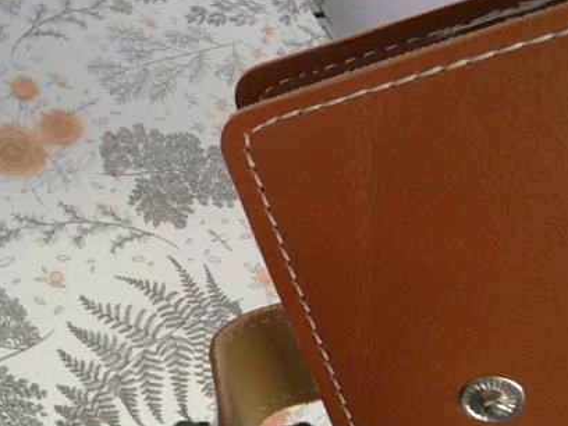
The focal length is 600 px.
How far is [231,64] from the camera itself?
55.3cm

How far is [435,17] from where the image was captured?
0.281 ft

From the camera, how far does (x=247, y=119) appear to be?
3.22 inches

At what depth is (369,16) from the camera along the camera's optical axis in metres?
0.71

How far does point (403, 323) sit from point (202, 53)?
0.48 metres

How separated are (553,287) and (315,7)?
66.9cm

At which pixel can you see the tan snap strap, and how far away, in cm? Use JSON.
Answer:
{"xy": [241, 371], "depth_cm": 10.5}

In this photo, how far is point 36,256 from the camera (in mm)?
365

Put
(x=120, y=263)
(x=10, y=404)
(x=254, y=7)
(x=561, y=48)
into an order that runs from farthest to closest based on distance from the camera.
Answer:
1. (x=254, y=7)
2. (x=120, y=263)
3. (x=10, y=404)
4. (x=561, y=48)

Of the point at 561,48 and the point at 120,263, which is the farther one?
the point at 120,263

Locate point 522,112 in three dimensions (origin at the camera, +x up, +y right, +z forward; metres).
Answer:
(0.012, 0.028, 0.074)

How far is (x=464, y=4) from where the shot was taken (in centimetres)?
8.4

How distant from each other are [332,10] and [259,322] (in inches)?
26.85

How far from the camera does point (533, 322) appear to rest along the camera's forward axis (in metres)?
0.09

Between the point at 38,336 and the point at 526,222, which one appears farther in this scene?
the point at 38,336

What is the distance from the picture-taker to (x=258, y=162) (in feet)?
0.27

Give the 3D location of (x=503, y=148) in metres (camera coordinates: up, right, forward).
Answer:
(0.008, 0.027, 0.076)
